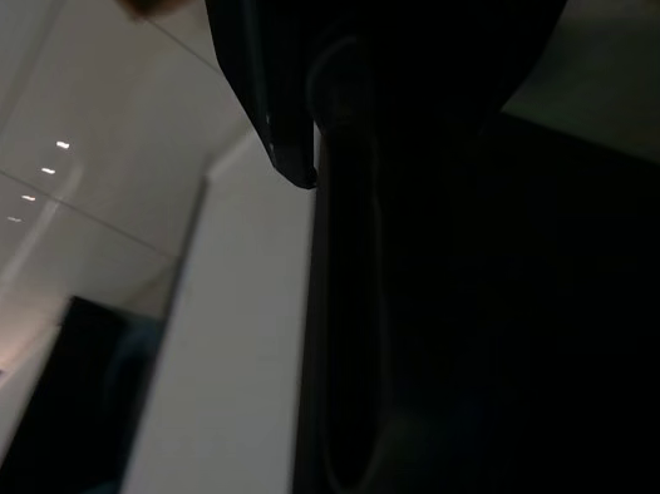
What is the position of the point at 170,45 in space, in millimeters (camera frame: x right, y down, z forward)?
(-253, -317, 767)

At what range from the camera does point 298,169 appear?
0.083 m

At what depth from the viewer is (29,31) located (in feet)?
2.504

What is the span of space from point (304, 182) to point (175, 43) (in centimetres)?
78.1

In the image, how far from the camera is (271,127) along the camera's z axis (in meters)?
0.078

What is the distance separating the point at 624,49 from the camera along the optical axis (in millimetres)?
774

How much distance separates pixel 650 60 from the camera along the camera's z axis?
78.5cm

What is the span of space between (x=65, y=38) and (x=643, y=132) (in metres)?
0.980

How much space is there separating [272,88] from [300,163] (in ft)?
0.047

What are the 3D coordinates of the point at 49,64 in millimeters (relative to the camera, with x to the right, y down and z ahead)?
(-467, -303, 802)

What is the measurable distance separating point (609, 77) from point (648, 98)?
85 millimetres

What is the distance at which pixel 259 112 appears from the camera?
78 millimetres

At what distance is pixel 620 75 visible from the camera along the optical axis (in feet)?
2.628

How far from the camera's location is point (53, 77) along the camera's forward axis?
819 millimetres

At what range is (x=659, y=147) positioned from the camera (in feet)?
2.929

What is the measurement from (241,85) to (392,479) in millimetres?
57

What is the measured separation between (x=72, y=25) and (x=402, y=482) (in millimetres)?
896

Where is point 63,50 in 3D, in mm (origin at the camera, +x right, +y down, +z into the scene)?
(-433, -318, 783)
